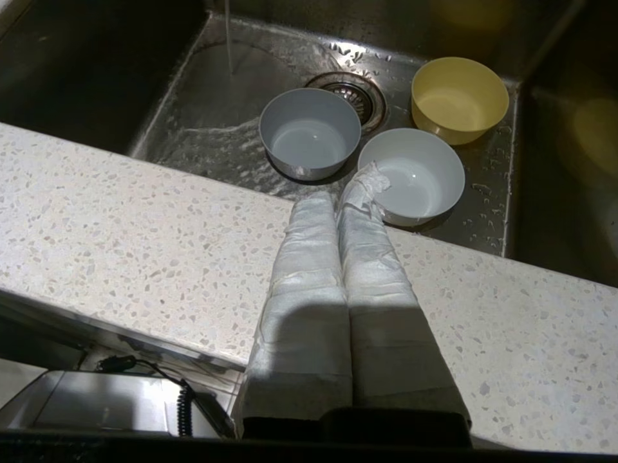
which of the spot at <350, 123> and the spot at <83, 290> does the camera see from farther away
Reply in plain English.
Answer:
The spot at <350, 123> is further.
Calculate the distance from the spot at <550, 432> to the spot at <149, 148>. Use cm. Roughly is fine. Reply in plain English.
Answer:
~49 centimetres
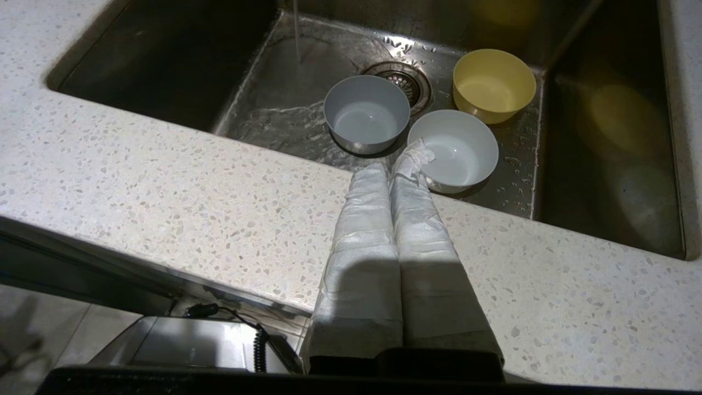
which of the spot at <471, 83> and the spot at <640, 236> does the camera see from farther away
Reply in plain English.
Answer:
The spot at <471, 83> is further.
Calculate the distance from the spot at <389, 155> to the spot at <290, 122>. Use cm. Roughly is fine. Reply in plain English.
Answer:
~16 centimetres
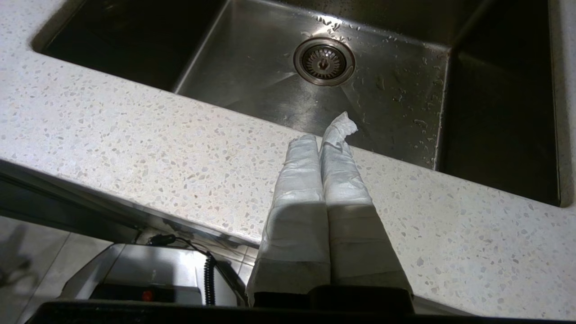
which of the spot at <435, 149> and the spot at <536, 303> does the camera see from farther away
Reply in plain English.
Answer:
The spot at <435, 149> is further.
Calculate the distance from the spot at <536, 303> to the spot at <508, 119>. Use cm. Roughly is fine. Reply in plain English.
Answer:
~23 centimetres
